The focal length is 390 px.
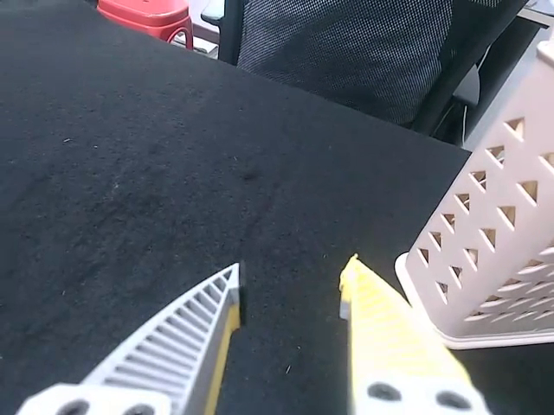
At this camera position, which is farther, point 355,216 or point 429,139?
point 429,139

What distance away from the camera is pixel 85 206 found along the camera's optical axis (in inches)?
10.34

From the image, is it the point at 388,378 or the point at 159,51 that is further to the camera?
the point at 159,51

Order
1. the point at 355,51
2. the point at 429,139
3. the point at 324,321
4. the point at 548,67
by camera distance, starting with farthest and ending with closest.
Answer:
the point at 355,51
the point at 429,139
the point at 324,321
the point at 548,67

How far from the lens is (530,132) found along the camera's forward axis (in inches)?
6.42

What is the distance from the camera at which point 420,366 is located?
0.282ft

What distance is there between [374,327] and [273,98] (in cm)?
34.0

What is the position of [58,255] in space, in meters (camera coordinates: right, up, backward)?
(-0.123, -0.031, -0.232)

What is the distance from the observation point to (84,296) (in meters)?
0.216

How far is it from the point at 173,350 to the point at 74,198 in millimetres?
211

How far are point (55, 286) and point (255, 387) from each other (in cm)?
12.2

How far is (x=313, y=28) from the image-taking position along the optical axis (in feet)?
1.943

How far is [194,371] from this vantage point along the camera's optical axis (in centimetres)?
8.2

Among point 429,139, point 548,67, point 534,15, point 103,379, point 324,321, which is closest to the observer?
point 103,379

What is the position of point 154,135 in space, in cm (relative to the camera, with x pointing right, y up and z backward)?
(-9.5, 5.6, -33.0)

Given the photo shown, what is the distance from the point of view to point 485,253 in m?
0.187

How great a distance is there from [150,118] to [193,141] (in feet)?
0.153

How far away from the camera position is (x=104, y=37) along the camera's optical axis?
1.432 ft

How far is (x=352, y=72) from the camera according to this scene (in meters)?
0.624

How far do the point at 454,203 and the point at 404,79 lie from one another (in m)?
0.475

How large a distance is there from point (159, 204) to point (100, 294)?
77 millimetres

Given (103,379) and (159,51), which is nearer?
(103,379)

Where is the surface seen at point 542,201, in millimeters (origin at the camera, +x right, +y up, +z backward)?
(110, 0, -158)
